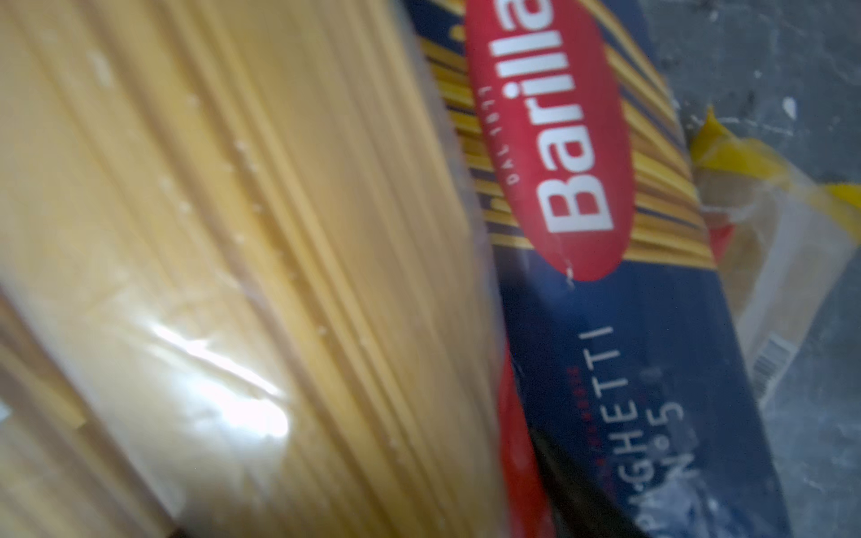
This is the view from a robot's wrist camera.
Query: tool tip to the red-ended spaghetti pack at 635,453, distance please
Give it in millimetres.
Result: 60
